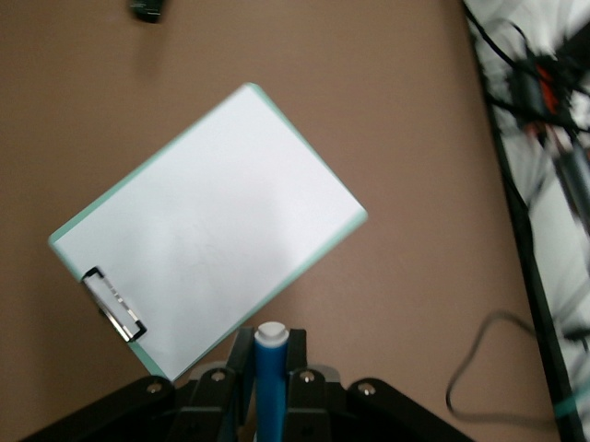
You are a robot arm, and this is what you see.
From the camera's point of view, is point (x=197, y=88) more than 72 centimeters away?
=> No
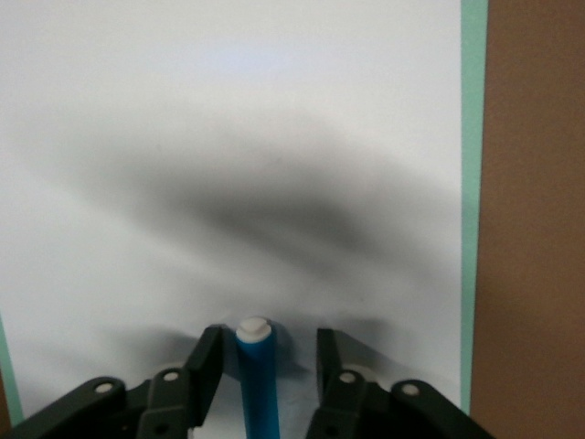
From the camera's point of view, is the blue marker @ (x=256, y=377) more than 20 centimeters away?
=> No
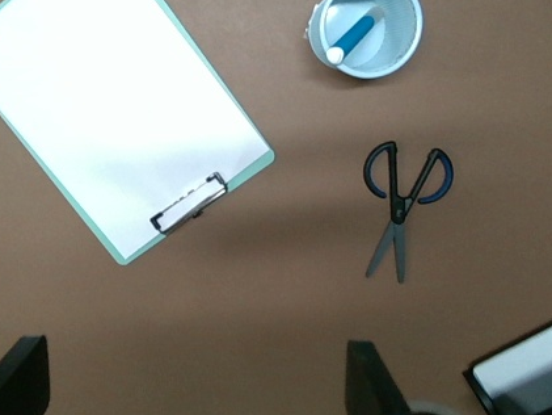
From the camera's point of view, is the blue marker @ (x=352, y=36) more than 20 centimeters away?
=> Yes
